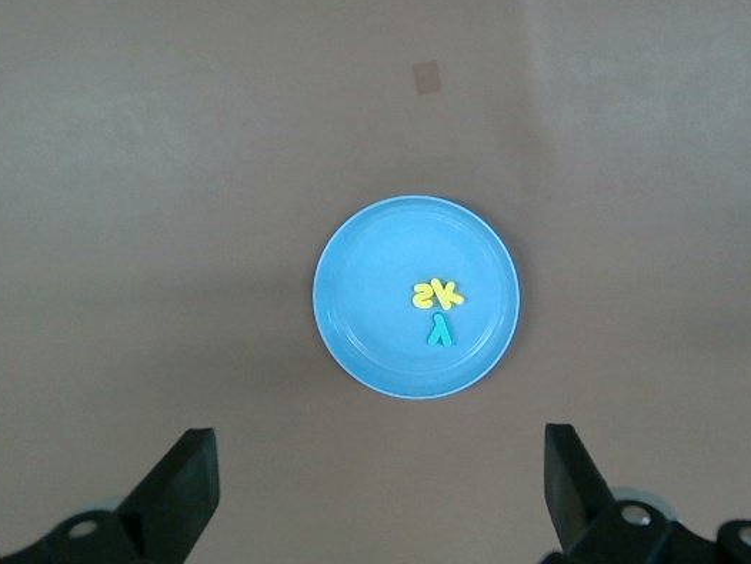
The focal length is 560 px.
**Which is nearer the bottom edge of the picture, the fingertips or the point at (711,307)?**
The fingertips

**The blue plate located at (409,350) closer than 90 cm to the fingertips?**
Yes

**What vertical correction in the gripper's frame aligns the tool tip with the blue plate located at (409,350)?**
9.4 cm down

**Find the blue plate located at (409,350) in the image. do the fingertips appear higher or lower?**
Lower

